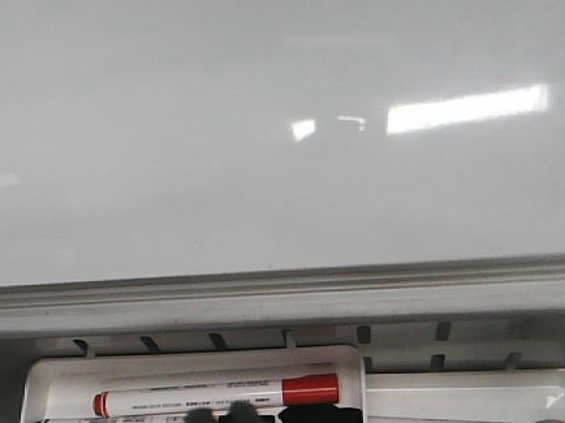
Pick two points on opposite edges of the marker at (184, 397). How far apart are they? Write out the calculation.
Physical size ~ 14.2 cm
Edge pixels: (92, 403), (338, 388)
Apparent size = sqrt((338 - 92)**2 + (403 - 388)**2) = 246 px
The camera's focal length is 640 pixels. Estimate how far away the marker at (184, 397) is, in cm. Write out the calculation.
Depth = focal length * physical size / apparent size = 640 * 14.2 / 246 = 36.9 cm
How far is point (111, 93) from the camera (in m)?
0.203
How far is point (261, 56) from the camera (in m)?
0.192
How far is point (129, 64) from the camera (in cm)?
19.9
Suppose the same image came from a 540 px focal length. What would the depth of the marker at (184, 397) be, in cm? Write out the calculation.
Depth = focal length * physical size / apparent size = 540 * 14.2 / 246 = 31.2 cm
